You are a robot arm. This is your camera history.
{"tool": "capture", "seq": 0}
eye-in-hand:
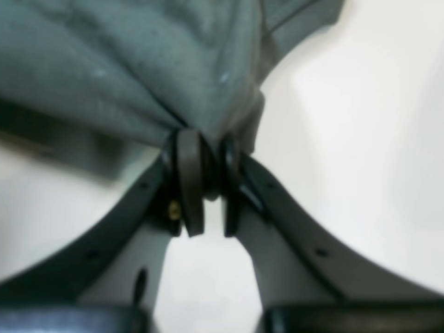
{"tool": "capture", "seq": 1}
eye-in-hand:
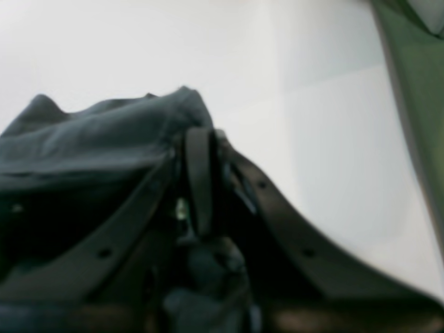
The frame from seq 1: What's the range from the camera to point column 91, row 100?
28.5 cm
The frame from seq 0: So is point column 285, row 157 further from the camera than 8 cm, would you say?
yes
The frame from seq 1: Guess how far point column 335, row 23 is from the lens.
33.8 cm
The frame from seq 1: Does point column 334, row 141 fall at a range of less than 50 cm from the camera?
yes
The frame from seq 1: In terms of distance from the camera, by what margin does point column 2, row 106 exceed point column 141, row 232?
22.9 cm
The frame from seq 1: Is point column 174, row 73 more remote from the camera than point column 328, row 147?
yes
